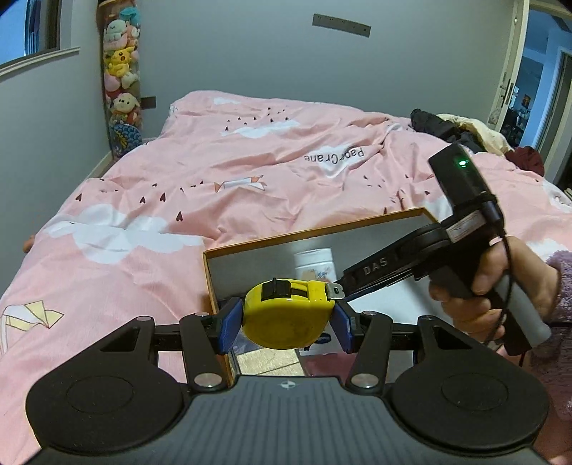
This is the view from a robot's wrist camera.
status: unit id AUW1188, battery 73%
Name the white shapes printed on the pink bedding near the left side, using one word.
clouds

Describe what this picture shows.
A gripper with orange-rimmed tips holds a yellow and black object over an open box on a bed with pink bedding, while a person's hand holds a black power tool on the right.

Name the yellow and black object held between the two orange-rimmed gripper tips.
a tape measure

Which one is less deep in the scene, the spot at (x=210, y=307) or the pink duvet near (x=215, y=160)?
the spot at (x=210, y=307)

For this photo, is the yellow tape measure near (x=287, y=315) or the spot at (x=459, y=258) closer to the camera?
the yellow tape measure near (x=287, y=315)

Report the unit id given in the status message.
The unit id is AUW1188.

The open box near (x=322, y=232) or the spot near (x=462, y=163), farther from camera?
the open box

